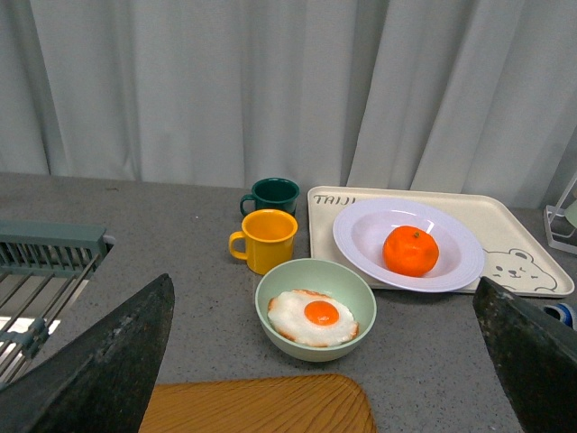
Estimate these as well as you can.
The TCP must translate sideways to align with the egg bowl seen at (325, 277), by 1.5 inches to the right.
The side-to-side move that centers the gripper on the yellow mug is 1.5 inches to the left.
